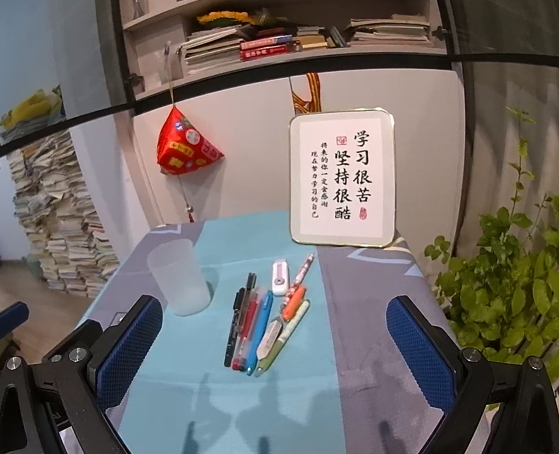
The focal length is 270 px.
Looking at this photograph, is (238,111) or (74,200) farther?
(74,200)

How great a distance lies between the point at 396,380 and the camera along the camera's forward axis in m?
0.233

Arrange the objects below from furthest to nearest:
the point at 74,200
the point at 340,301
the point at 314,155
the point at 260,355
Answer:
the point at 74,200
the point at 314,155
the point at 340,301
the point at 260,355

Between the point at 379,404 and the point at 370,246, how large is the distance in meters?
0.281

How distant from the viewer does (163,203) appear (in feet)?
2.876

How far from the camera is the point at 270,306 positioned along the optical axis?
36.9cm

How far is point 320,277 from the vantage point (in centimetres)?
40.9

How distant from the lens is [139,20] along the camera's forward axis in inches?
22.97

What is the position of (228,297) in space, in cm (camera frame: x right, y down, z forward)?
(-7.9, 11.0, 40.2)

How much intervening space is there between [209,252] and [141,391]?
12.30 inches

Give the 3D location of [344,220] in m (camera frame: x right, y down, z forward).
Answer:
(0.115, -0.011, 0.462)

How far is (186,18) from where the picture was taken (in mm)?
660

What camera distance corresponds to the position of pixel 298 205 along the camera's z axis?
1.615 ft

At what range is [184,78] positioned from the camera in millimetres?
681

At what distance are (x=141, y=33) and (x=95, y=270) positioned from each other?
1118mm

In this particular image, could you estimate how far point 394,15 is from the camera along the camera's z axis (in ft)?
2.014

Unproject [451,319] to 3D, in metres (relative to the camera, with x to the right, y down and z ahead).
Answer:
(0.425, 0.231, 0.535)

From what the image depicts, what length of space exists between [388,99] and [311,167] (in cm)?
39.9

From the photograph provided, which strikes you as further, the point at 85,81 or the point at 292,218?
the point at 85,81

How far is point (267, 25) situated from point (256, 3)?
0.100m

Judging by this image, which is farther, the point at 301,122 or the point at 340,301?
the point at 301,122

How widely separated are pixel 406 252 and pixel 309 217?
0.608ft

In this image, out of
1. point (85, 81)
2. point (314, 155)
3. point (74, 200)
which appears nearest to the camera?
point (314, 155)
